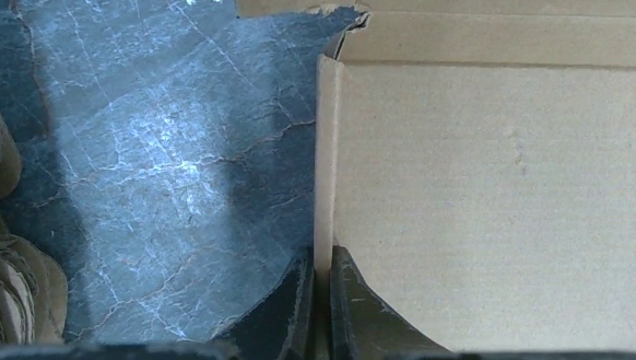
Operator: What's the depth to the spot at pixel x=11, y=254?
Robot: 12.0 cm.
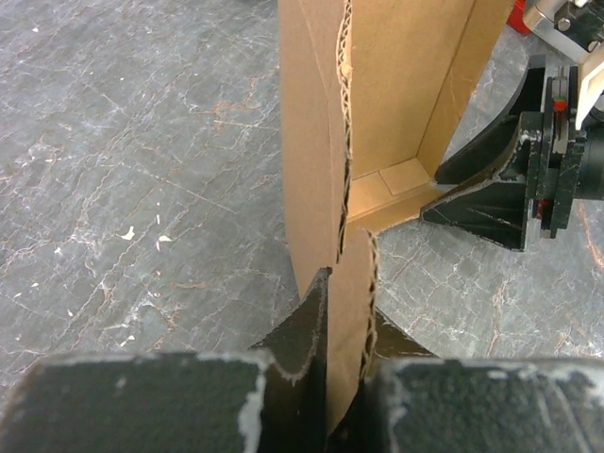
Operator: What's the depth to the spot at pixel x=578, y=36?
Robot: 18.6 cm.
